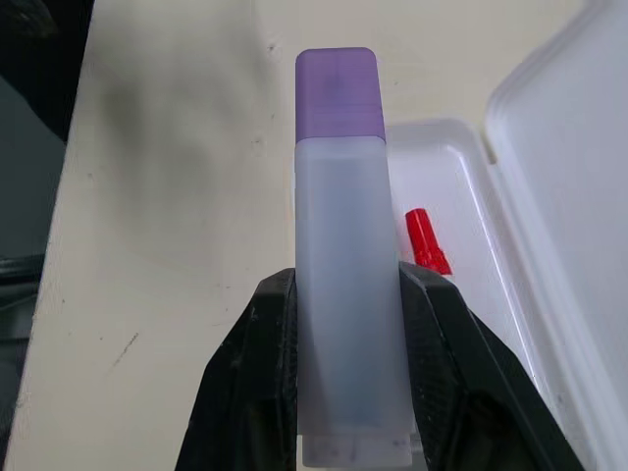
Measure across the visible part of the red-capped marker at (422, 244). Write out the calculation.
Real size ≈ 1.2 cm
Edge pixels: (412, 250), (436, 239)
Apparent size = √((436 - 412)² + (250 - 239)²) = 26 px
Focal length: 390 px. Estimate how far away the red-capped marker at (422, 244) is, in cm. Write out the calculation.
Depth = focal length · real size / apparent size = 390 · 1.2 / 26 = 18.0 cm
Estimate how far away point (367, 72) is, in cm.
10.6
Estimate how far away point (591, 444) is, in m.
0.134
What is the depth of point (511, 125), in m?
0.171
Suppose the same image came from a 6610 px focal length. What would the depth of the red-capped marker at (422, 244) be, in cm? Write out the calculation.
Depth = focal length · real size / apparent size = 6610 · 1.2 / 26 = 305.1 cm
